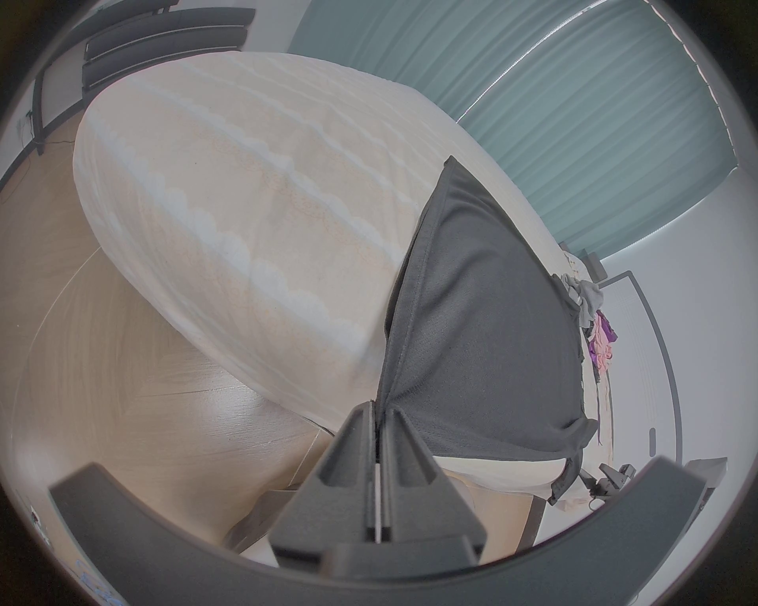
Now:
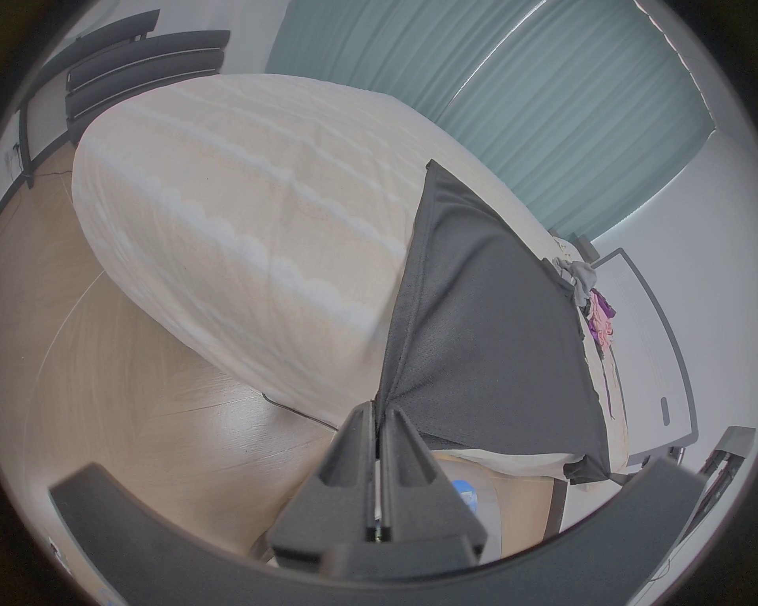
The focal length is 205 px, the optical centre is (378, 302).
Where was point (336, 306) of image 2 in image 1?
[322, 323]
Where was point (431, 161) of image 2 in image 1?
[450, 157]
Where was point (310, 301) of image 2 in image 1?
[294, 315]
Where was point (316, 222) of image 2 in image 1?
[311, 221]
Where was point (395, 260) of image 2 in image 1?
[397, 271]
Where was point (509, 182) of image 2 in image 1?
[525, 190]
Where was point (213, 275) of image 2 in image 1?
[193, 274]
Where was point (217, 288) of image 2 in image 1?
[197, 287]
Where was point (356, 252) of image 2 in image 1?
[352, 260]
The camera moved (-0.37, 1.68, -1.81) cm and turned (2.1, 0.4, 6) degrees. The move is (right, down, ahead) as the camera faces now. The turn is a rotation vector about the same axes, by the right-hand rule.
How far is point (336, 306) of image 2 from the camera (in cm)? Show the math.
Match in image 1: (322, 323)
Lens distortion: small
With the camera's turn undone = (322, 323) rotated by (-2.1, -0.4, -6) degrees = (323, 337)
Shift in y = 337 − 306 = 31 px
Pixels from centre = 337 − 302 = 35 px
Depth = (focal length × move down − pixels from centre × move ahead) ÷ shift = (205 × 1.68 − 35 × (-1.81)) ÷ 31 = (344.4 − (-63.35)) ÷ 31 = 407.75 ÷ 31 = 13.2 cm
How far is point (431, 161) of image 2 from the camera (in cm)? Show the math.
Match in image 1: (450, 157)
Lens distortion: too large to triangulate
Estimated depth ≈ 34.4 cm
